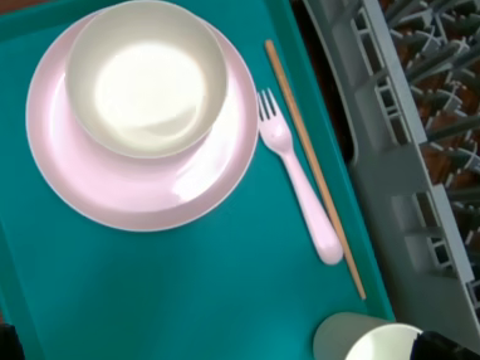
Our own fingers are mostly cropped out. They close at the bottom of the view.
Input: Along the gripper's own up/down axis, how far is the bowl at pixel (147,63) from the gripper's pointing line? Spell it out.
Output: twenty-six millimetres up
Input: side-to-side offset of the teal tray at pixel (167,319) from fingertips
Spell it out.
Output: forty-one millimetres to the left
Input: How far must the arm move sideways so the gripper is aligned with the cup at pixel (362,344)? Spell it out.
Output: ninety-eight millimetres to the right
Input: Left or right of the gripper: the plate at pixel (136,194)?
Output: left
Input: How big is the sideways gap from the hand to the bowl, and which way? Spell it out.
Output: fifty-eight millimetres to the left
